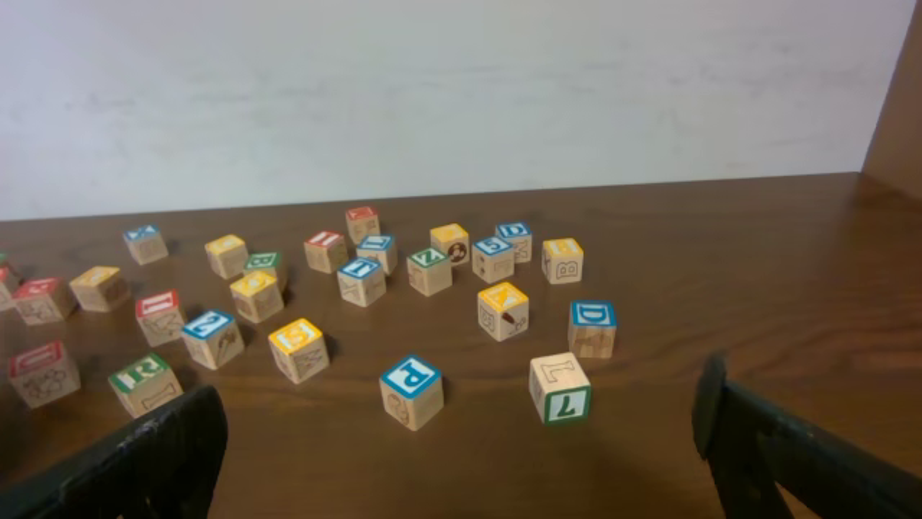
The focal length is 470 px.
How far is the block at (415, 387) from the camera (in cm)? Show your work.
Physical span ≈ 4.1 cm
Edges: (390, 413), (435, 368)
Span in the image = √((435 − 390)² + (413 − 368)²) = 64 px
Depth = focal length × physical span / span in the image = 470 × 4.1 / 64 = 30.1 cm
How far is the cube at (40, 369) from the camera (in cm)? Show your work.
Physical span ≈ 4.0 cm
Edges: (33, 349), (53, 400)
Span in the image = √((53 − 33)² + (400 − 349)²) = 55 px
Depth = focal length × physical span / span in the image = 470 × 4.0 / 55 = 34.2 cm
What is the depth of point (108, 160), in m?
0.59
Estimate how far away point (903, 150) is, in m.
0.58
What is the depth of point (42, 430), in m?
0.31
